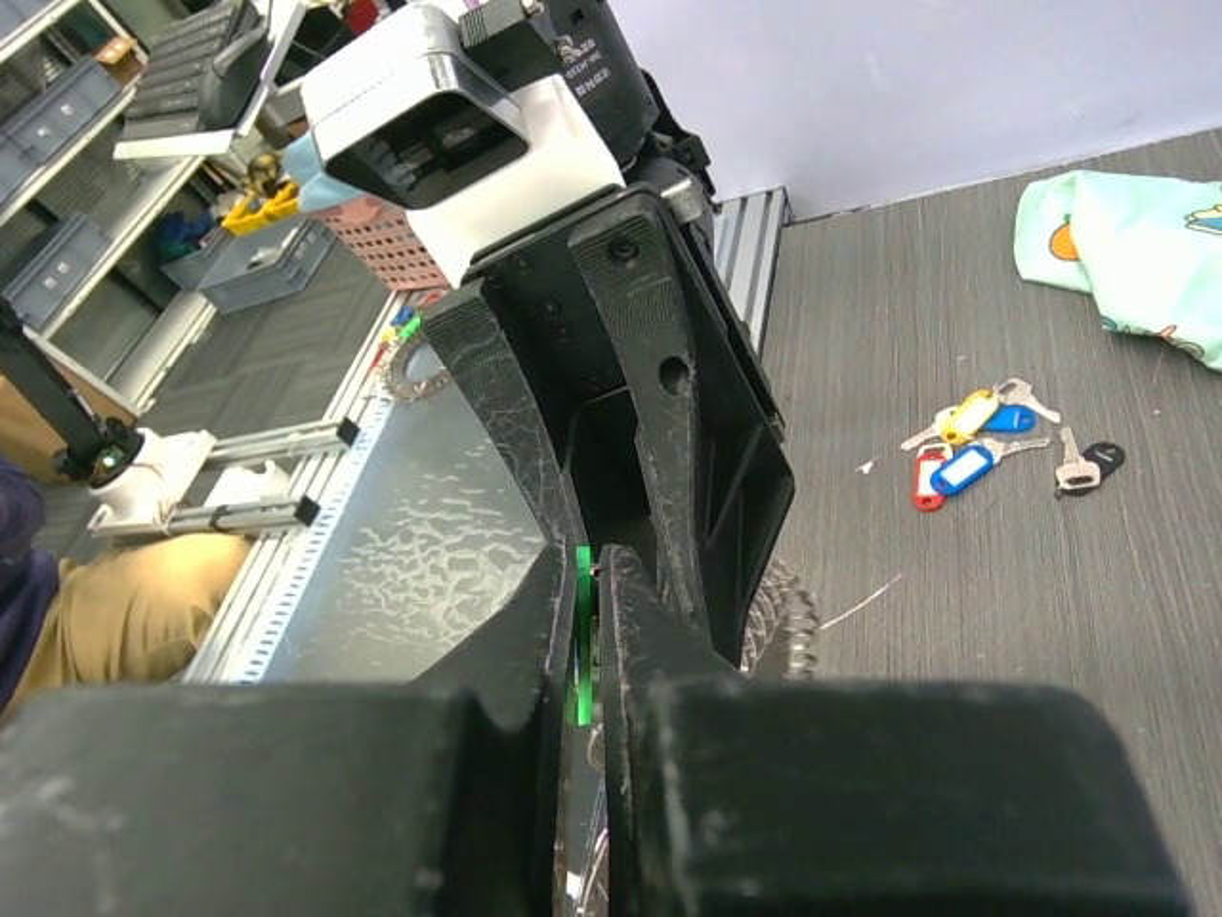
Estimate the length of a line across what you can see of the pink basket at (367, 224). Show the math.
Physical span ≈ 15.6 cm
Edges: (348, 204), (436, 286)
Span in pixels = √((436 − 348)² + (286 − 204)²) = 120 px
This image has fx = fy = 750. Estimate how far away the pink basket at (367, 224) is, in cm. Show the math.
Distance from the camera = focal length × physical span / span in pixels = 750 × 15.6 / 120 = 97.5 cm
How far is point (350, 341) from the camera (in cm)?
286.2
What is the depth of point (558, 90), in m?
0.18
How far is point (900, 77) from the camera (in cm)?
70.5
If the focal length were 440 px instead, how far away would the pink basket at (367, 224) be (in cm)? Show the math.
Distance from the camera = focal length × physical span / span in pixels = 440 × 15.6 / 120 = 57.2 cm
